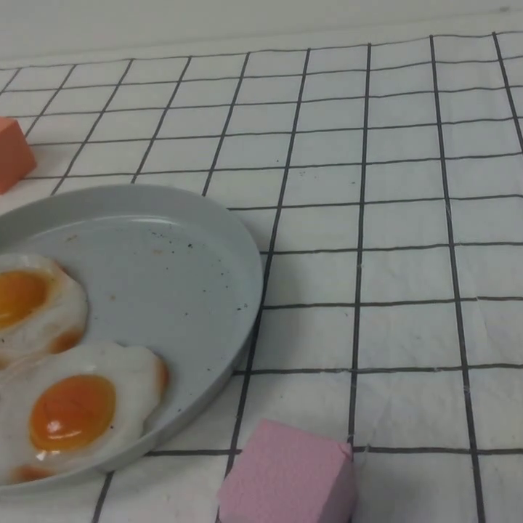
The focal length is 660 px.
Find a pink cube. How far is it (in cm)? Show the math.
Pixel: (289, 480)
Edges: (229, 471), (355, 471)
Size in the image = 355 - 229 = 126 px
Physical size: about 4.3 cm
Distance from the camera = focal length * physical size / size in the image = 660 * 4.3 / 126 = 22.5 cm
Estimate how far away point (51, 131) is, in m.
0.464
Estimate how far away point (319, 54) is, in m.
0.509
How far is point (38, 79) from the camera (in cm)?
52.4
